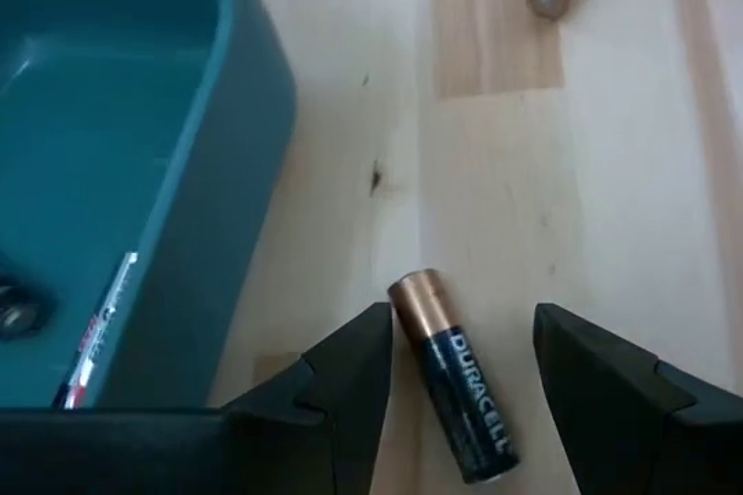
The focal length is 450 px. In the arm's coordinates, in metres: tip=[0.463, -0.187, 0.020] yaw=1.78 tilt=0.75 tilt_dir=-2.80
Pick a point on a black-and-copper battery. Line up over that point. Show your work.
Black-and-copper battery: pixel (453, 393)
Going straight down, the gripper lands at: (463, 329)
Error right in the image ≈ -0.003 m
Error up in the image ≈ -0.015 m
Image right, in the arm's axes = (cos(yaw), sin(yaw)) = (cos(1.78), sin(1.78)) = (-0.208, 0.978)
Image up, in the arm's axes = (-sin(yaw), cos(yaw)) = (-0.978, -0.208)
Move = error right · image right + error up · image up = -0.003 · (-0.208, 0.978) + (-0.015) · (-0.978, -0.208) = (0.015, 0.000) m
New position = tip + move = (0.463, -0.187) + (0.015, 0.000) = (0.478, -0.187) m
Length of the move = √(0.015² + 0.000²) = 0.015 m
Lined up already (within 0.02 m)? 0.015 < 0.02, so yes
